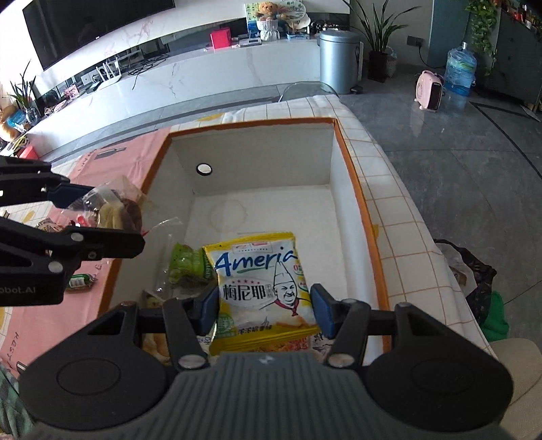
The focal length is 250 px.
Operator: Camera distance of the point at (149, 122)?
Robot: around 143.8 cm
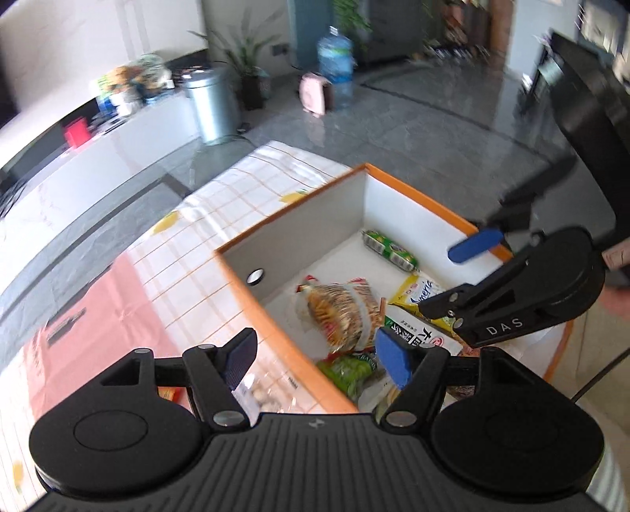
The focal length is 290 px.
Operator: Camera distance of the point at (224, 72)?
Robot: around 122.5 cm
